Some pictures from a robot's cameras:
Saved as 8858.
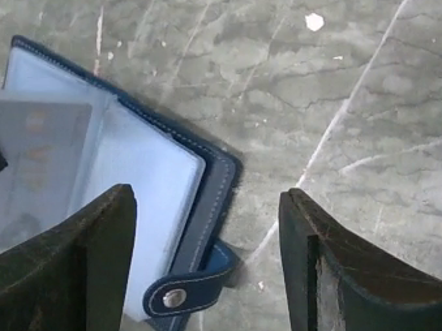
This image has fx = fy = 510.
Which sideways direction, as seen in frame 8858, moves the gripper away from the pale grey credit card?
right
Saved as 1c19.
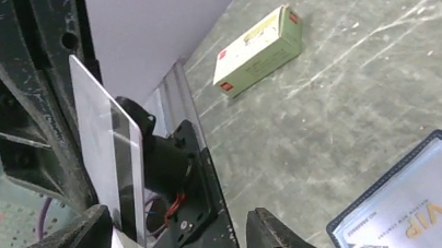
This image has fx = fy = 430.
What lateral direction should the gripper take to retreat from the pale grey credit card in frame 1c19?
left
